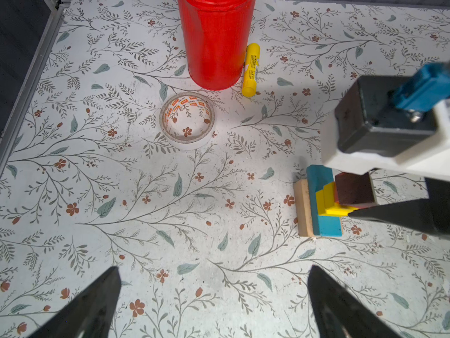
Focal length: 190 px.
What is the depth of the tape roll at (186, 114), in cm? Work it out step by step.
Actual size ≈ 9.5 cm
Opposite edges: (177, 95), (198, 147)
Apparent size = √((198 - 177)² + (147 - 95)²) = 56 px
Distance = focal length · actual size / apparent size = 190 · 9.5 / 56 = 32.2 cm
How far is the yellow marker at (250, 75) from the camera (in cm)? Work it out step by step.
Actual size ≈ 10.0 cm
Opposite edges: (248, 97), (254, 43)
Apparent size = √((254 - 248)² + (97 - 43)²) = 54 px
Distance = focal length · actual size / apparent size = 190 · 10.0 / 54 = 35.2 cm
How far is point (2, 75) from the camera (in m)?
0.37
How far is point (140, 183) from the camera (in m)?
0.30
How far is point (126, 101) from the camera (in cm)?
34.5
